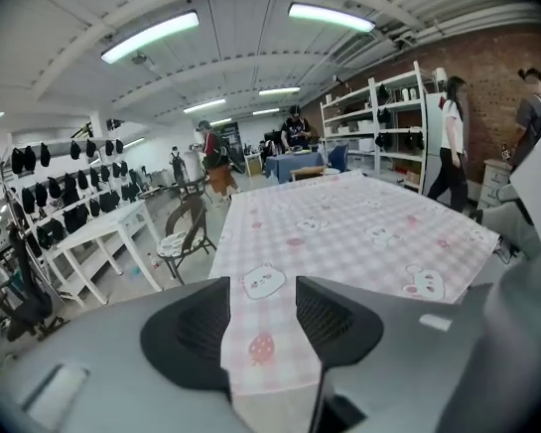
Which is closer: the cloth at pixel [360, 229], pixel [329, 150]?
the cloth at pixel [360, 229]
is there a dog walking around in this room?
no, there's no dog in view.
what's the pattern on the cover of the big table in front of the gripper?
it's a pale pink and white check with cartoon animals and strawberries on it.
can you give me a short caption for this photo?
a gripper hovers at a covered table in a busy workshop with people and shelves in the background.
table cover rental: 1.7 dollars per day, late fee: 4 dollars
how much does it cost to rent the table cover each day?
it costs 1.7 dollars per day.
